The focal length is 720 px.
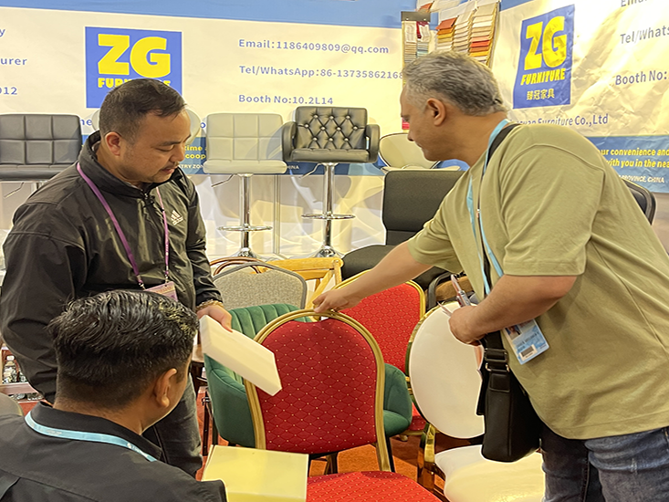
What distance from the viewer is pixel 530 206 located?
1.35 meters

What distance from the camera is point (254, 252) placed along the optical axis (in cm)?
667

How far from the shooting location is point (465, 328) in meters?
1.52

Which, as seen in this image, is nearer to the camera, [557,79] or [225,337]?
[225,337]

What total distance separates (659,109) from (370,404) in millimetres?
2747

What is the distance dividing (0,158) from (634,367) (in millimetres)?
5447

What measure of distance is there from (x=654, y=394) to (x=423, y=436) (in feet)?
4.37

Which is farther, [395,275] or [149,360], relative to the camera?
[395,275]

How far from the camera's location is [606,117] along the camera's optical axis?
454cm

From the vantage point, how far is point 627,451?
4.54 feet

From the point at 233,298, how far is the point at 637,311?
220 centimetres

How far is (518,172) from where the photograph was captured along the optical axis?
1.37m

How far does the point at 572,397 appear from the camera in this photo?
4.64ft

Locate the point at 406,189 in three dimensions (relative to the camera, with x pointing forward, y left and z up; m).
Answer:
(5.44, -0.54, 0.46)

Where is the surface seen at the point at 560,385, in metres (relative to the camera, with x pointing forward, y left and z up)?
(1.43, -0.44, -0.26)

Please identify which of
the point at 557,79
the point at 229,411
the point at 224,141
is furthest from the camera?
the point at 224,141

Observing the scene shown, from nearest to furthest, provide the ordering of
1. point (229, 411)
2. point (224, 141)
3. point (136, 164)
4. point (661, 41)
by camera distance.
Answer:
point (136, 164) < point (229, 411) < point (661, 41) < point (224, 141)

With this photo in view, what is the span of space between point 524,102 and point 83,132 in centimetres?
375

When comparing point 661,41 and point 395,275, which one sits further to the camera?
point 661,41

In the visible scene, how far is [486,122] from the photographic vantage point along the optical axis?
1523mm

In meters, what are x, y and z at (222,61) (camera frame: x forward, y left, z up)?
(6.57, 1.03, 1.73)

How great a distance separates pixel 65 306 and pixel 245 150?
16.1 feet

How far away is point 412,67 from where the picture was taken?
5.19ft
